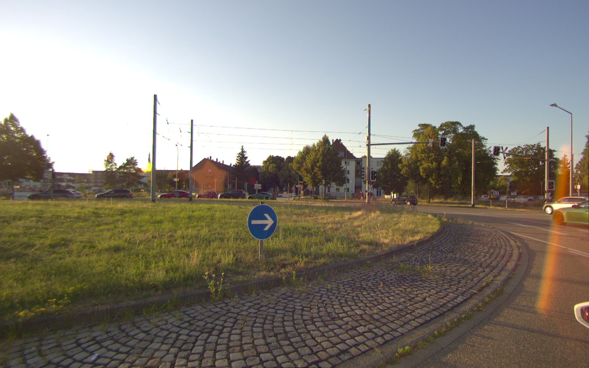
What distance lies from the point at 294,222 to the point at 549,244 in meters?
7.37

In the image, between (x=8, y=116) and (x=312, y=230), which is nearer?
(x=312, y=230)

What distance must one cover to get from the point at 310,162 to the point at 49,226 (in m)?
50.6

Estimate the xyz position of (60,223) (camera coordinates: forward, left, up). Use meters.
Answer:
(8.63, 6.74, -1.03)

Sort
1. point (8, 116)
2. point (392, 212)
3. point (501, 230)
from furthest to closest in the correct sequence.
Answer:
point (8, 116) → point (392, 212) → point (501, 230)

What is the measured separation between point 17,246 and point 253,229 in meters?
4.63

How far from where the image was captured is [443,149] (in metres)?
45.5

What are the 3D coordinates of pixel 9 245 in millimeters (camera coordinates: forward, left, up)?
(5754, 5472, -1089)

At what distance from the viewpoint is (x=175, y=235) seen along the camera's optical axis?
6.93 meters

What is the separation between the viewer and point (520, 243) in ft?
28.0

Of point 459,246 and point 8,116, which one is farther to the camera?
point 8,116

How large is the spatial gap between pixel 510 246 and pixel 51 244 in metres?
10.7

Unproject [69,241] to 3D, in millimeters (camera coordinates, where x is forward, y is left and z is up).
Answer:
(6084, 4576, -1075)

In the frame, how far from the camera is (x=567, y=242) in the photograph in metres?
9.16

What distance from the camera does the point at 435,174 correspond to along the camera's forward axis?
4476 cm

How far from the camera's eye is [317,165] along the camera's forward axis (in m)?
56.1

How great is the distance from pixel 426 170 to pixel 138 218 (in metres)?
43.0

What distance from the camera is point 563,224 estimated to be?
47.7ft

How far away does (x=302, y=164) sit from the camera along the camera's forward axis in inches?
2326

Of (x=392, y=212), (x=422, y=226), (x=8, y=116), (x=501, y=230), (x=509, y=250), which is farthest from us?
(x=8, y=116)

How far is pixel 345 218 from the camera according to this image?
493 inches

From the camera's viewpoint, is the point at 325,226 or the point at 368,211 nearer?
the point at 325,226

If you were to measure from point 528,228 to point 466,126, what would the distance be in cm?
4432
